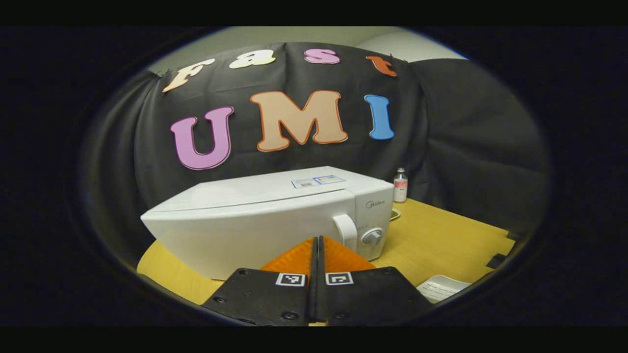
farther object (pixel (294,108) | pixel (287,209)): Pixel (294,108)
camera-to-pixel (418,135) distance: 68 cm
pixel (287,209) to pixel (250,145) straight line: 47 cm
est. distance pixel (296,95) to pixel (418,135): 67 cm
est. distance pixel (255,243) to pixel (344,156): 57 cm
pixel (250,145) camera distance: 55 cm
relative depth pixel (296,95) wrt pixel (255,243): 38 cm
